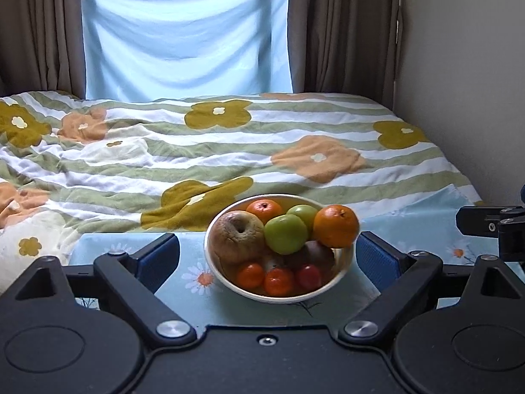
When it comes to actual width, the wider of the green apple at 285,232 and the red cherry tomato at 278,284 is the green apple.
To get to the spot where the red cherry tomato at 278,284 is, the green apple at 285,232 should go, by the camera's axes, 9 mm left, 60 mm down and 22 mm back.
The red cherry tomato at 278,284 reaches the white bowl at 344,255 after moving, by the camera's directions, 89 mm right, 22 mm up and 40 mm forward.
